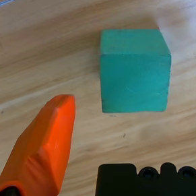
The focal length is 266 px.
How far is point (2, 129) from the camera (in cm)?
21.6
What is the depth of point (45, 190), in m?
0.100
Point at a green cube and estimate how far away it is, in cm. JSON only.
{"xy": [134, 69], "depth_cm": 15.0}
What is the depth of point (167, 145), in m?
0.239
